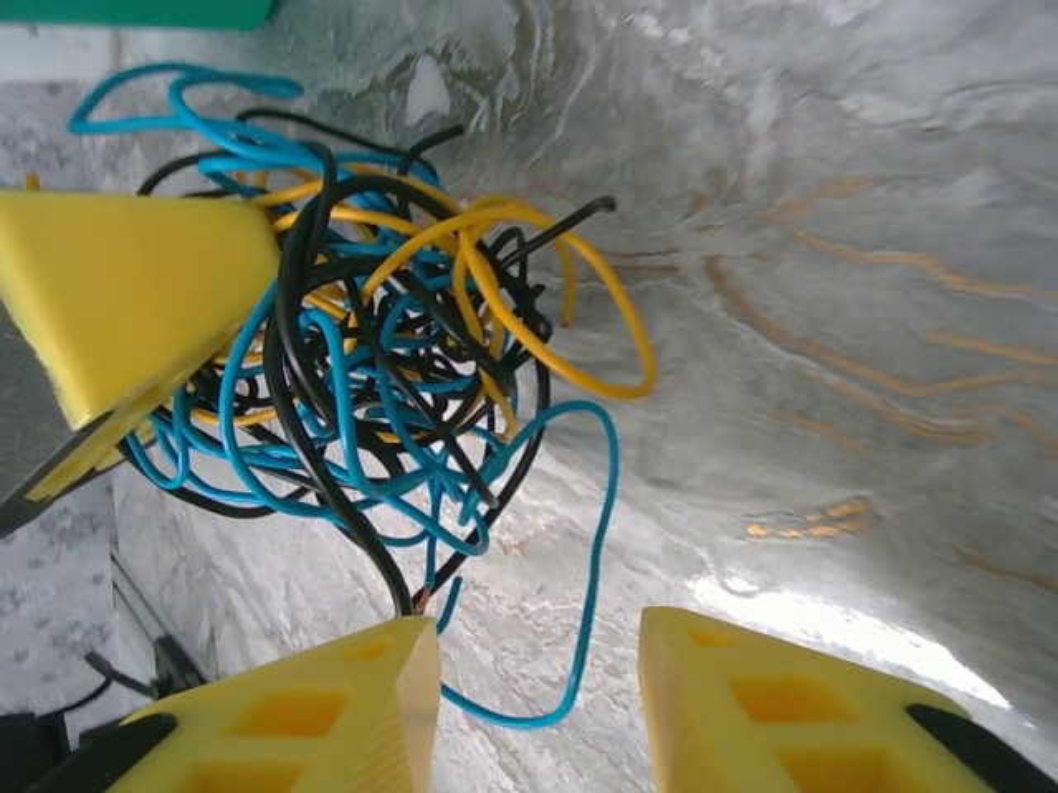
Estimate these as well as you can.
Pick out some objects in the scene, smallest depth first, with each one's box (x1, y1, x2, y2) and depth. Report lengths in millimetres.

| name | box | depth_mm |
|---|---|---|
| black wire | [139, 107, 615, 615] | 88 |
| yellow wire | [453, 276, 519, 441] | 107 |

